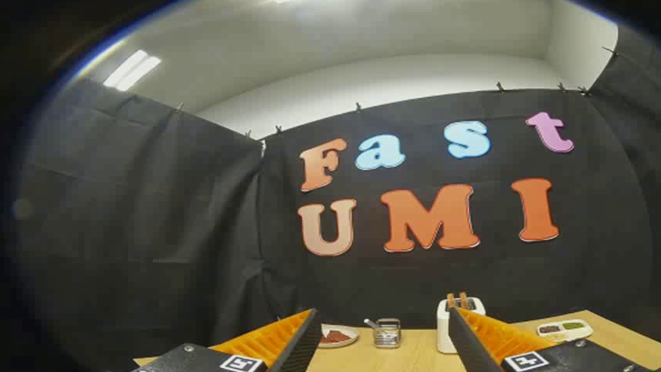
Compared with point (218, 262), is point (408, 300) farther from the camera? (yes/no) no
Point (275, 166) and point (291, 97): which is further from the camera? Tell me briefly. point (291, 97)
which is nearer, point (575, 323) or point (325, 262)
Answer in a sentence. Point (575, 323) is the nearer one.
